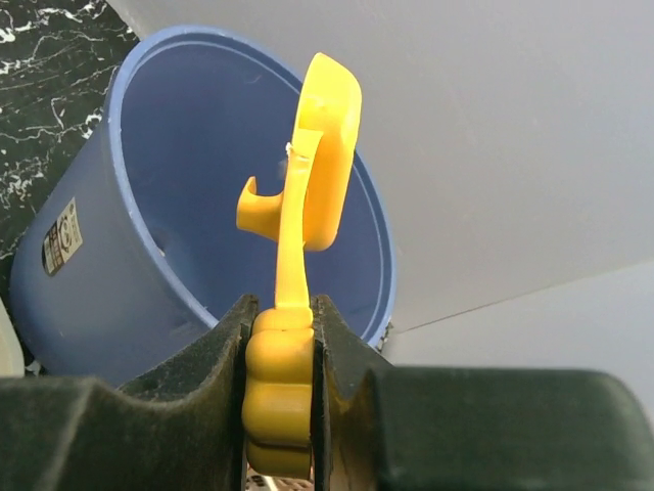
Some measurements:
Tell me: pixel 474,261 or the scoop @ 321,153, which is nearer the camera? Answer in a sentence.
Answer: Comparing pixel 474,261 with the scoop @ 321,153, the nearer to the camera is the scoop @ 321,153.
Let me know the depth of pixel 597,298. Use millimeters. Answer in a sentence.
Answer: The estimated depth of pixel 597,298 from the camera is 639 millimeters.
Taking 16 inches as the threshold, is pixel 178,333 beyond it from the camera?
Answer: no
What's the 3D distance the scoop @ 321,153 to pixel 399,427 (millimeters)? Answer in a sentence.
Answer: From the scoop @ 321,153 to pixel 399,427 it is 175 millimeters.
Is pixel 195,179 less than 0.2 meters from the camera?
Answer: no
